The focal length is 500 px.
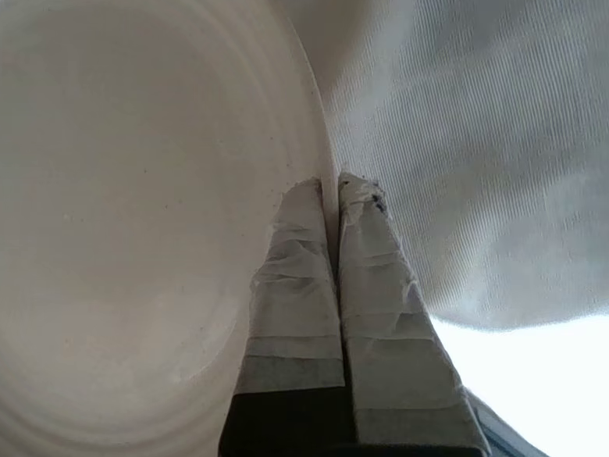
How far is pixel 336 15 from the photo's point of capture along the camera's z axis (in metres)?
0.139

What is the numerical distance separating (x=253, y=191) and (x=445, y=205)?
60 mm

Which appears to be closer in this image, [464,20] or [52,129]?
[464,20]

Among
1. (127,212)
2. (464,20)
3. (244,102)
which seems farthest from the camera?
(127,212)

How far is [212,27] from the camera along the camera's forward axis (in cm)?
15.4

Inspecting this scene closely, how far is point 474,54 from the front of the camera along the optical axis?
131 mm

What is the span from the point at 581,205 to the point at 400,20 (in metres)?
0.070

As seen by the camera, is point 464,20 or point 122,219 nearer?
point 464,20

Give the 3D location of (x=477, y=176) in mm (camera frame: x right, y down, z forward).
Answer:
(49, -15, 142)

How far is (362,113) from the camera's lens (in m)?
0.144

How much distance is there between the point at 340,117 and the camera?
146mm

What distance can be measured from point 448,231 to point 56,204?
14.1 cm

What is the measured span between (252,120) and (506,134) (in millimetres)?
75

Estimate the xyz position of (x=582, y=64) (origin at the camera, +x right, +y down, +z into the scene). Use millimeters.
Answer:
(68, -40, 123)

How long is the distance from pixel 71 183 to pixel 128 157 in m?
0.026

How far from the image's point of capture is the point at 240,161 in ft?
0.536

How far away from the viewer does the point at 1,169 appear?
18.8cm

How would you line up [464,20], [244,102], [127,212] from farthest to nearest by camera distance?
1. [127,212]
2. [244,102]
3. [464,20]

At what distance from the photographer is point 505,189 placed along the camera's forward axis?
142 millimetres

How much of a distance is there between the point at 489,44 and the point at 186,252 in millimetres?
115

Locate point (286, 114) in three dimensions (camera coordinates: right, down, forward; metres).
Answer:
(-0.005, -0.034, 0.148)

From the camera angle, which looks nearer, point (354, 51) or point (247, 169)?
point (354, 51)

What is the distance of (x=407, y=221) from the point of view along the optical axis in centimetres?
15.3
